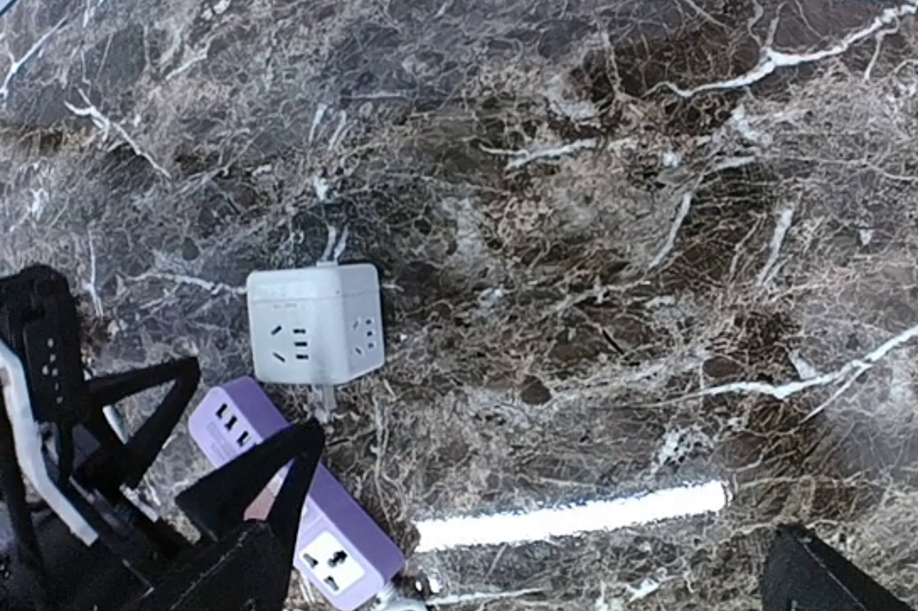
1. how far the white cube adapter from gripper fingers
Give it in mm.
The white cube adapter is 200 mm away.
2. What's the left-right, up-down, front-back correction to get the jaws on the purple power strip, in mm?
105 mm left, 194 mm down and 138 mm forward.
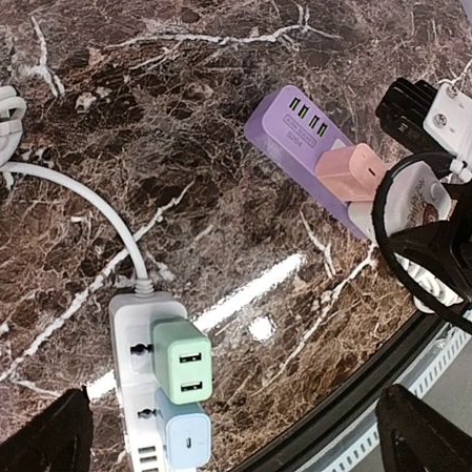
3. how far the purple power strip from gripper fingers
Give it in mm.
The purple power strip is 214 mm away.
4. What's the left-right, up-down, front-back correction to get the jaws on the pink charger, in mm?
78 mm right, 21 mm up and 168 mm forward.
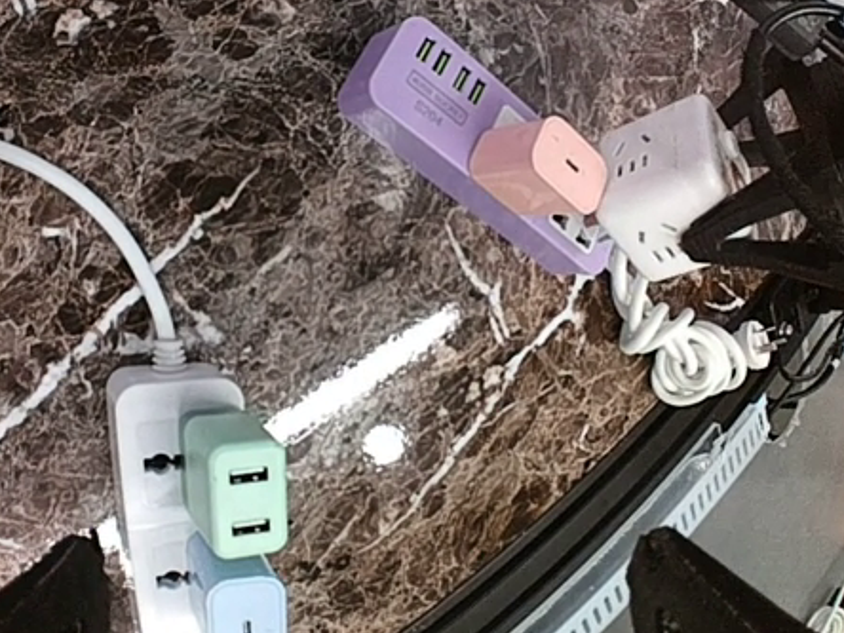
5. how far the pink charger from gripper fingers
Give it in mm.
The pink charger is 185 mm away.
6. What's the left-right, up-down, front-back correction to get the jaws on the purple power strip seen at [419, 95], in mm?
20 mm right, 29 mm up and 210 mm forward.
